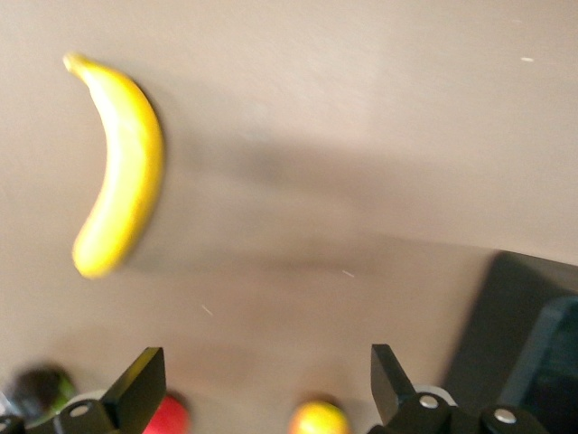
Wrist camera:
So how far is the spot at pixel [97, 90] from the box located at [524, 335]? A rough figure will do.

37 centimetres

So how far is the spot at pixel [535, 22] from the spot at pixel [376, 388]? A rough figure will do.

28 centimetres

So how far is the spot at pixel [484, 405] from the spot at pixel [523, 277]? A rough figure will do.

11 centimetres

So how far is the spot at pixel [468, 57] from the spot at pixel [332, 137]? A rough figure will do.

12 centimetres

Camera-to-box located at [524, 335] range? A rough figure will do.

25 centimetres

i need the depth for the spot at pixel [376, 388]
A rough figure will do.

14 centimetres

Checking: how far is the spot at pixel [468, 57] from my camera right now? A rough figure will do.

27 centimetres

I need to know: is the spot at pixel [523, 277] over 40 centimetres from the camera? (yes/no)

no

